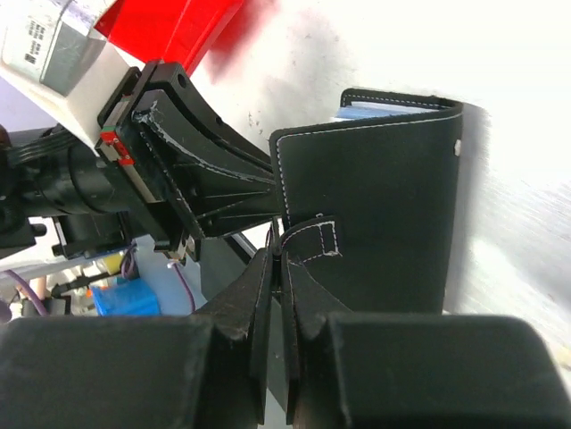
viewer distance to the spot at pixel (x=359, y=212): 15.2 centimetres
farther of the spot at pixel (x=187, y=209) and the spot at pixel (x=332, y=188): the spot at pixel (x=187, y=209)
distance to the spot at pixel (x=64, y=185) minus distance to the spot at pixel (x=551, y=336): 5.8 centimetres
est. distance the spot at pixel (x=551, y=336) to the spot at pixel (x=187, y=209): 18.7 centimetres
